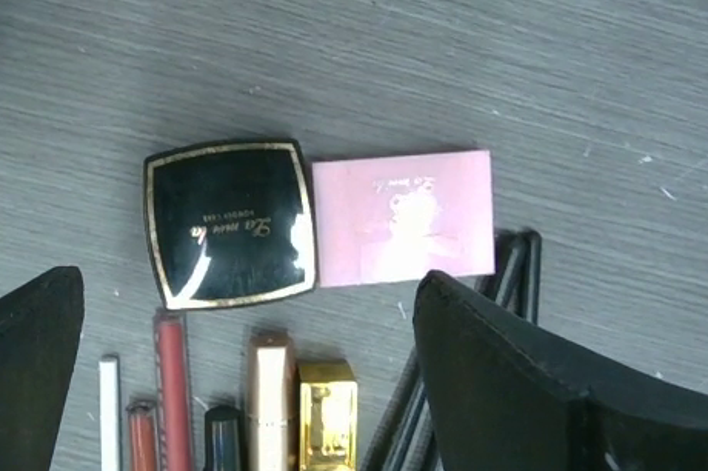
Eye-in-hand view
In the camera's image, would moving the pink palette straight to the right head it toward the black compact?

No

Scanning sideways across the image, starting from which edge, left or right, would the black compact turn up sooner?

Left

